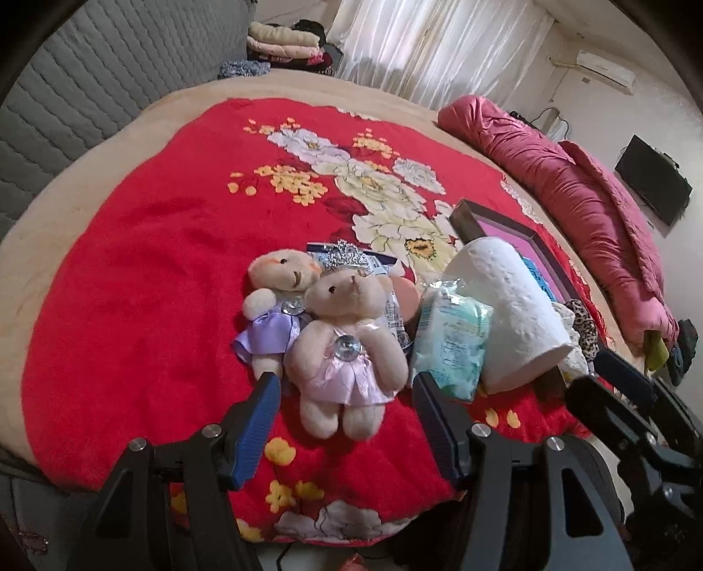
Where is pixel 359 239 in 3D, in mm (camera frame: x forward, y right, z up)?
(267, 11, 67)

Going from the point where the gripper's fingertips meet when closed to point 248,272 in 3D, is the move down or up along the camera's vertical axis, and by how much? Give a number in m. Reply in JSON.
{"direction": "up", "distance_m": 0.059}

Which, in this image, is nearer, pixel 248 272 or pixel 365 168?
pixel 248 272

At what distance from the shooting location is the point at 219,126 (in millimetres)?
363

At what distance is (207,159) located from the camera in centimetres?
28.0

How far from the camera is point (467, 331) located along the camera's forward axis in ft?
0.582

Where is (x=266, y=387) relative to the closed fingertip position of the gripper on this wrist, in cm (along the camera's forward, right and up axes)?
(-2.6, -3.4, 0.1)

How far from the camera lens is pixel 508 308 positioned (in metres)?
0.184

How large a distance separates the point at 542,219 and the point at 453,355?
799 millimetres

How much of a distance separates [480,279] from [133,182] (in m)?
0.386

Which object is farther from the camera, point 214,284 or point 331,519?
point 214,284

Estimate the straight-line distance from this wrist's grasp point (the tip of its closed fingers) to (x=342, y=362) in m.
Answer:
0.015

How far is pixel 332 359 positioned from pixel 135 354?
13.1cm

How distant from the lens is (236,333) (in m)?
0.167

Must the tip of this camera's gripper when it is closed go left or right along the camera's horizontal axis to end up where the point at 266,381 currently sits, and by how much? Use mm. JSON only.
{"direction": "left", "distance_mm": 35}

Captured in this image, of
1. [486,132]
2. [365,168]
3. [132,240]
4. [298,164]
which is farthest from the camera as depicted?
[486,132]

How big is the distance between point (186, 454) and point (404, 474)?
146mm

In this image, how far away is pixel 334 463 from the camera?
14.4 centimetres

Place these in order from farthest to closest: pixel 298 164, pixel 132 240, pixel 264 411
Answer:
1. pixel 298 164
2. pixel 132 240
3. pixel 264 411

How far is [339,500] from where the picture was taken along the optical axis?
0.139 meters

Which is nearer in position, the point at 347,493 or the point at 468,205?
the point at 347,493

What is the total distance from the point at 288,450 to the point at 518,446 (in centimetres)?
12.2

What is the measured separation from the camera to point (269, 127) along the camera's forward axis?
15.97 inches

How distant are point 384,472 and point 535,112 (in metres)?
4.037

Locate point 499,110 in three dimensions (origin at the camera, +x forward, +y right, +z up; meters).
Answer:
(0.863, 0.710, 0.924)

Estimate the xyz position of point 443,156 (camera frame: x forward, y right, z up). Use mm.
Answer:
(587, 243, 386)

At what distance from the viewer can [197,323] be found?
162 mm
